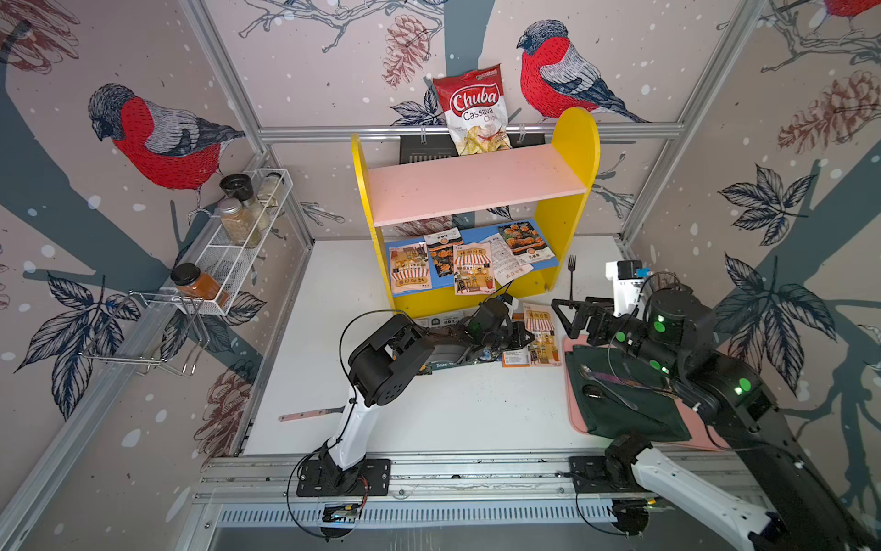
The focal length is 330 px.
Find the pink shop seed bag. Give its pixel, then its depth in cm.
(474, 274), 94.1 cm
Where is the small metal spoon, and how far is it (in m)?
(590, 376), 0.883 m
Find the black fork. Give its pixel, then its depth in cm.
(572, 259), 115.7 cm
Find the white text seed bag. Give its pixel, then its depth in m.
(507, 269), 0.947 m
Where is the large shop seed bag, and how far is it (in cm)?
(410, 263), 96.3 cm
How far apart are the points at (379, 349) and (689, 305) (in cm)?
45.6
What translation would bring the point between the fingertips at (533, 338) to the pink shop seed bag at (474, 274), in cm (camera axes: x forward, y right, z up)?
3.1, -16.1, 17.3
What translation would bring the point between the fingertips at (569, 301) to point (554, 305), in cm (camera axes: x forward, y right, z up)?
-3.5, -3.9, -0.3
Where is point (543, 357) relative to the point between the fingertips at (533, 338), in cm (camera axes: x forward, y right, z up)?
-0.5, 2.4, -5.0
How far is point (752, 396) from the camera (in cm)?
40.9
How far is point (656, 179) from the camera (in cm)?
106.6
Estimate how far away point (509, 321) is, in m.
0.76
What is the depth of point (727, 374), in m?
0.42
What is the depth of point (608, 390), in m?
0.86
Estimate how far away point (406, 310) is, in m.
1.02
